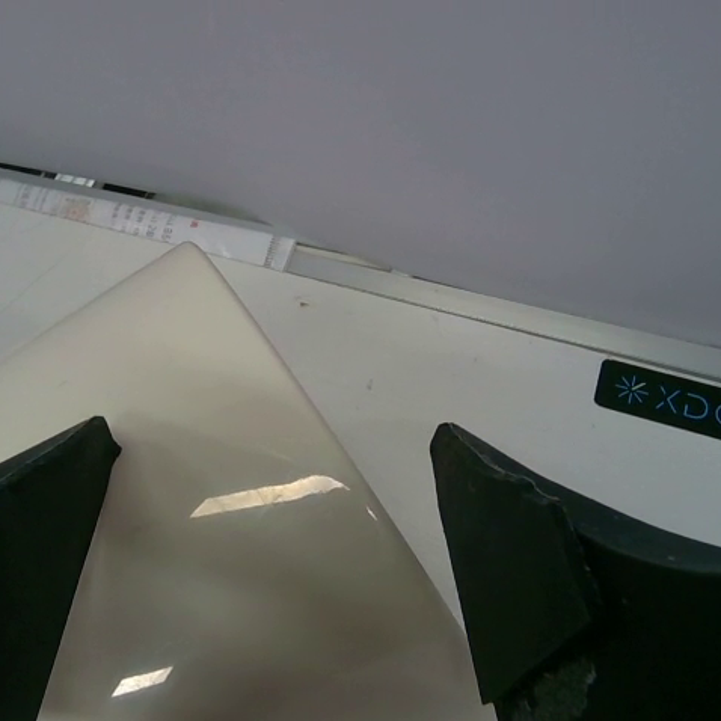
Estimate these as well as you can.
Seen from the camera, the label @ 703,408 lies at a depth of 369 mm.
The left/right displacement of the label @ 703,408 relative to the tool tip is 263 mm to the right.
